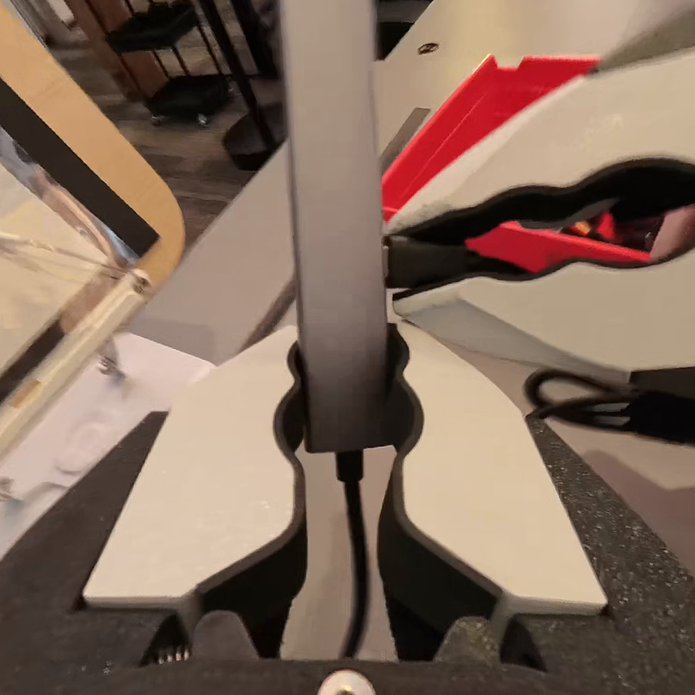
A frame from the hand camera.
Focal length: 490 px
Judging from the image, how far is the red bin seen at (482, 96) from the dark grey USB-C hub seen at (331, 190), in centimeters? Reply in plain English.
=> Measured point to point, the red bin seen at (482, 96) and the dark grey USB-C hub seen at (331, 190) are 43.4cm apart.
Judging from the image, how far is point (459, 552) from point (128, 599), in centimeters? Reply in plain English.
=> Measured point to point, point (459, 552) and point (128, 599) are 4.4cm apart.
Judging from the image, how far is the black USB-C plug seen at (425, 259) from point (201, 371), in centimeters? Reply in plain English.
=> Measured point to point, the black USB-C plug seen at (425, 259) and point (201, 371) are 37.4cm apart.
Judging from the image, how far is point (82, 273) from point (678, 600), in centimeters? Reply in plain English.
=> Measured point to point, point (82, 273) and point (678, 600) are 34.5cm apart.
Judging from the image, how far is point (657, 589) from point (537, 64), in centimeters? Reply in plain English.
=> Measured point to point, point (657, 589) and point (537, 64) are 49.3cm apart.
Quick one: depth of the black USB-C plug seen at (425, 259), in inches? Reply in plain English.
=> From where the picture was taken, the black USB-C plug seen at (425, 259) is about 4.7in away.
